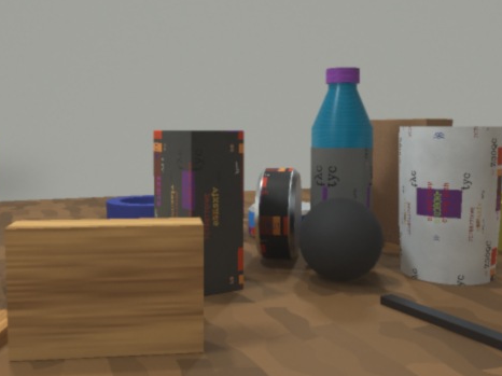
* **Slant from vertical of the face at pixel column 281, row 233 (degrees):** 15
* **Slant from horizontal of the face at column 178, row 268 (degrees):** 90
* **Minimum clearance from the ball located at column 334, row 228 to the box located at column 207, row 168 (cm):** 5.1
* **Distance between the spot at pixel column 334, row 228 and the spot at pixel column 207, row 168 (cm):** 10.7
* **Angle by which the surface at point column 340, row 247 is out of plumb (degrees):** 0
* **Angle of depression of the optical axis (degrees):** 6
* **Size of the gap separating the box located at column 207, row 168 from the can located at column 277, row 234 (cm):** 4.5
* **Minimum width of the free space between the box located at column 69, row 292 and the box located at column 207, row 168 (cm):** 7.4
